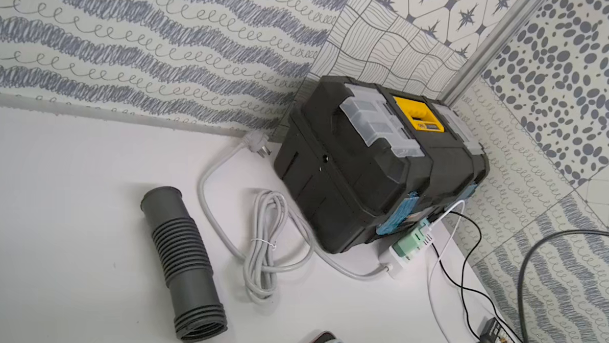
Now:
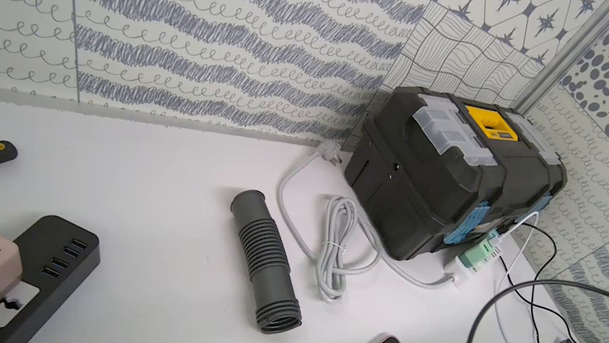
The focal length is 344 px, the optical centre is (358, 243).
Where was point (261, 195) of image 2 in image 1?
[177, 192]
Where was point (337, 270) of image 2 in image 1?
[266, 268]
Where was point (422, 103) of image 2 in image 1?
[349, 93]
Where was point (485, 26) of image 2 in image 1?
[409, 17]
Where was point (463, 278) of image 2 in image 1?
[397, 267]
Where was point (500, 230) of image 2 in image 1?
[430, 219]
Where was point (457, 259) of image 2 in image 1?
[391, 249]
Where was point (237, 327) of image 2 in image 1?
[151, 339]
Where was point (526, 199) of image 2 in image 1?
[453, 188]
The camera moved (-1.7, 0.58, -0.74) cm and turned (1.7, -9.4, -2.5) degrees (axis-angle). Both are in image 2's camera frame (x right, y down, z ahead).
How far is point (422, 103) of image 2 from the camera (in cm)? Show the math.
In image 1: (349, 93)
Lens distortion: small, but non-square pixels can throw off triangulation
Depth ~ 48.0 cm
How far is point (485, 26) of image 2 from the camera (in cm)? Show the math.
In image 1: (409, 17)
Lens distortion: small, but non-square pixels can throw off triangulation
Depth ~ 60.0 cm
